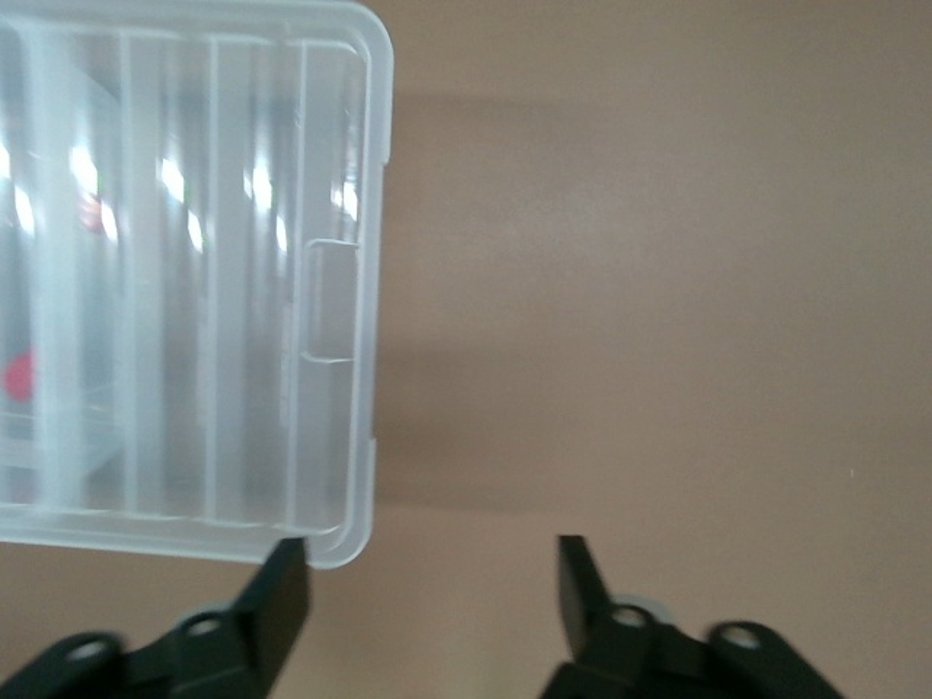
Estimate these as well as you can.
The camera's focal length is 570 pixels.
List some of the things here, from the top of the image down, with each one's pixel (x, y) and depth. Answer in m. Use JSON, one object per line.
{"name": "clear plastic storage box", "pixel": [191, 190], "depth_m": 0.430}
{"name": "red round object", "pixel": [19, 373], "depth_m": 0.461}

